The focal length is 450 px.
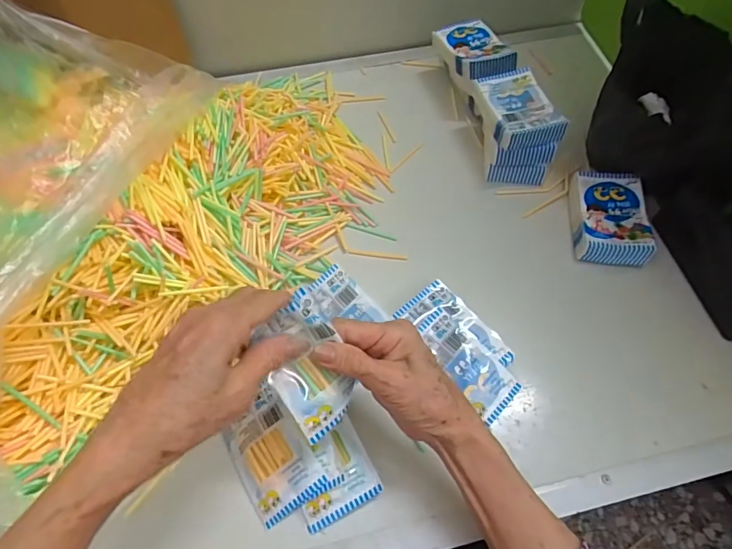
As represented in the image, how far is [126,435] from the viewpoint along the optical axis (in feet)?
0.709

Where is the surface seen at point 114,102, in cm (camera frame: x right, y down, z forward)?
(-26.4, -18.0, 47.3)

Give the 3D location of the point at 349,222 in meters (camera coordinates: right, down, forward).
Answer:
(-0.018, -0.059, 0.514)

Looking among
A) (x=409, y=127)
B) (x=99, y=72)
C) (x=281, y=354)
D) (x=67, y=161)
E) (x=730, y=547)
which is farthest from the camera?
(x=730, y=547)

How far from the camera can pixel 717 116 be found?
1.180 ft

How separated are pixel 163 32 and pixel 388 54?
0.310m

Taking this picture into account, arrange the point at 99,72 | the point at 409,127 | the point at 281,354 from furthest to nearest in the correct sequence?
the point at 409,127, the point at 99,72, the point at 281,354

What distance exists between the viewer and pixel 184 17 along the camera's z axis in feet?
2.165

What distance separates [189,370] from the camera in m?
0.233

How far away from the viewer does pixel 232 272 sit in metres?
0.459

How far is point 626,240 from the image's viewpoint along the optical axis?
467mm

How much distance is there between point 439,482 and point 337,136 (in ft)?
1.363

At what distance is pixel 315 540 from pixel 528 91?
0.509m

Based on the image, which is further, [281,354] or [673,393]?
[673,393]

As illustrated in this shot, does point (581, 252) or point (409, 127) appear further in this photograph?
point (409, 127)

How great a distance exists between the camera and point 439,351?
0.417 metres

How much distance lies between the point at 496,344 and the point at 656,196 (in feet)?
0.834

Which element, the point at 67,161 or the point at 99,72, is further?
the point at 99,72

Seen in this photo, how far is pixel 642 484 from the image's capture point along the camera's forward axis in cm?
37.1

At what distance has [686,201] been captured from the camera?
1.505 feet

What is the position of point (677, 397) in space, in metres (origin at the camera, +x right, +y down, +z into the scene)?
(0.282, 0.111, 0.409)

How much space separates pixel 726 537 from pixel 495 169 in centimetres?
94.5

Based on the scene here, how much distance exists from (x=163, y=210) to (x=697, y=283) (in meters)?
0.543
